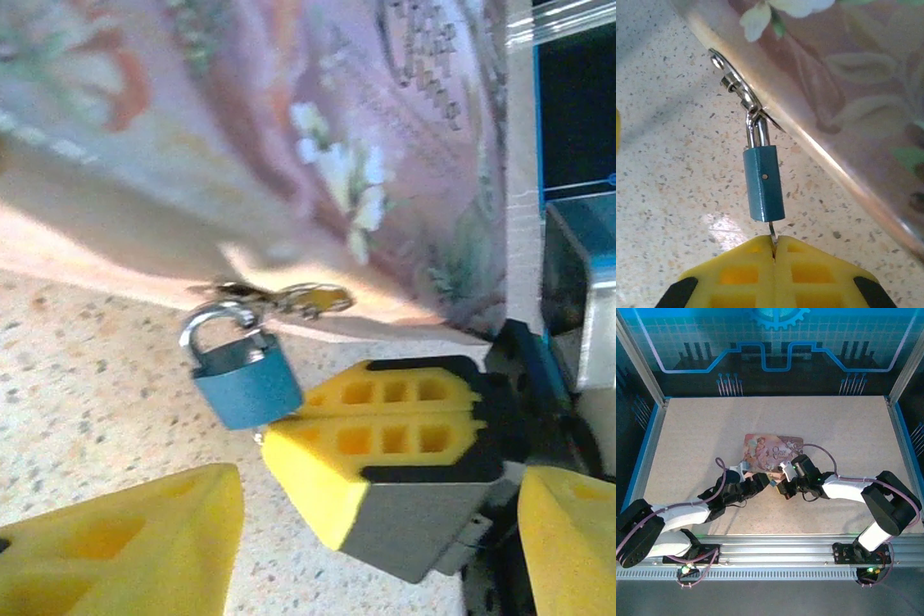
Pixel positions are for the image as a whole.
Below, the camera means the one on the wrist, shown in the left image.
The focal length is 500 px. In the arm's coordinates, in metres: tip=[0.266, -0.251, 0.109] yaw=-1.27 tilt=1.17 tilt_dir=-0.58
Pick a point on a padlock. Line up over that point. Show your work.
Padlock: pixel (241, 375)
Going straight down, the gripper lands at: (78, 451)
Offset right in the image: about 0.013 m
Offset up in the image: about 0.022 m
Image right, in the arm's axes = (cos(yaw), sin(yaw)) = (cos(-1.27), sin(-1.27)) = (0.296, -0.955)
Image up, in the arm's axes = (-sin(yaw), cos(yaw)) = (0.955, 0.296)
Move = offset right * image right + offset up * image up = 0.013 * (0.296, -0.955) + 0.022 * (0.955, 0.296) = (0.025, -0.006) m
Target = tip + move = (0.266, -0.251) + (0.025, -0.006) = (0.291, -0.257) m
Length of the move = sqrt(0.025^2 + (-0.006)^2) = 0.026 m
Already lined up (within 0.02 m)? 0.026 >= 0.02, so no
